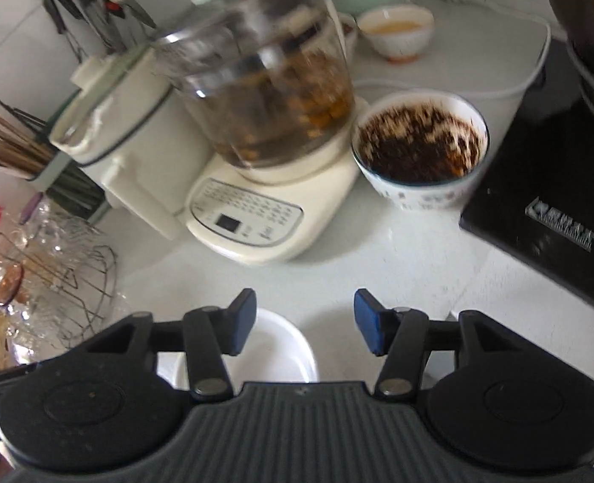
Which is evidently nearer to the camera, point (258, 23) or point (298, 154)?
point (258, 23)

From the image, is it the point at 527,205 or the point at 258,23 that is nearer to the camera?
the point at 258,23

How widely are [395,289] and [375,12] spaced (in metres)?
0.43

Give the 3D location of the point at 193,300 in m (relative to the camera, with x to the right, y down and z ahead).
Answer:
(-0.111, 0.065, 0.321)

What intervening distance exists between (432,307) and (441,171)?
5.14 inches

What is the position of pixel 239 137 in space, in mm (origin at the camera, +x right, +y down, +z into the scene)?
(-52, -92, 268)

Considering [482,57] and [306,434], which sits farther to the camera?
[482,57]

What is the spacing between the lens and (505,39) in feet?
1.17

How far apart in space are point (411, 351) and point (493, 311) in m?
0.20

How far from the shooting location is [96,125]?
25.2 cm

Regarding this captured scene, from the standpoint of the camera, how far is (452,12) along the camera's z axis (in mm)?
441

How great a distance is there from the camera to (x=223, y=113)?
24.6 centimetres

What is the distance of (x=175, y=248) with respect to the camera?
1.207 ft

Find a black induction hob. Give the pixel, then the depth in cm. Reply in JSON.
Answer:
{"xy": [563, 196], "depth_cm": 21.6}

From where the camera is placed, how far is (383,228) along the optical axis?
0.941 feet

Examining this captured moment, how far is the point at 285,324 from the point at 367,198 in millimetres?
156

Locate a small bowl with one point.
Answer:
(397,32)

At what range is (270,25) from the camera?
182mm

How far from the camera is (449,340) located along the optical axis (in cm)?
8.3
